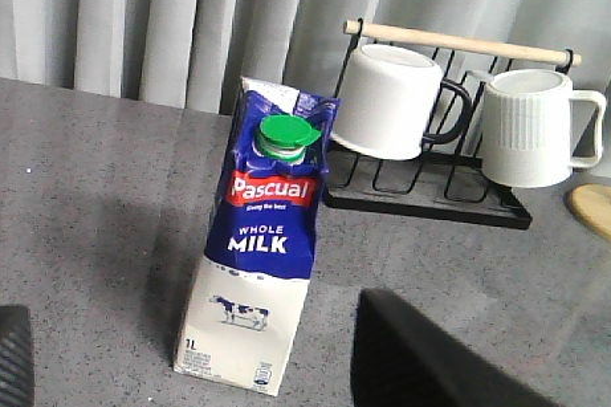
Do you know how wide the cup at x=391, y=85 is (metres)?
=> ~0.130 metres
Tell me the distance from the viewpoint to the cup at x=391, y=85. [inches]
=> ~23.4 inches
